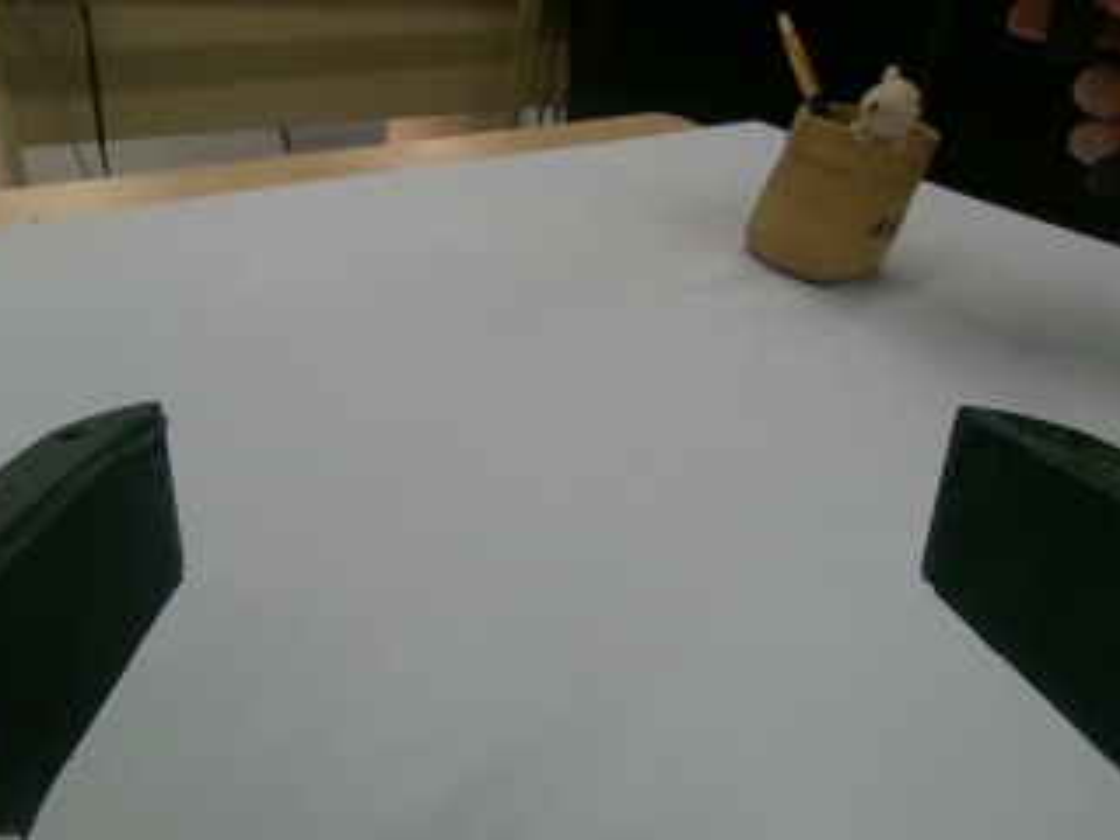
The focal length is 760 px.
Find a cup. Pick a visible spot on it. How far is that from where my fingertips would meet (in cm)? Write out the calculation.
Where the fingertips would meet: at (537, 470), depth ≈ 11.4 cm
Cup: at (824, 222), depth ≈ 38.8 cm
Ahead = object depth - fingertip depth = 38.8 - 11.4 = 27.4 cm
Right of the fingertips ≈ 17.1 cm
Down from the fingertips ≈ -10.9 cm
Straight-line distance = sqrt(ahead^2 + right^2 + down^2) = sqrt(27.4^2 + 17.1^2 + (-10.9)^2) = 34.1 cm
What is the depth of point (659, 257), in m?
0.412
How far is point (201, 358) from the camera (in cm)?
28.2
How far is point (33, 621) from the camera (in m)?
0.065
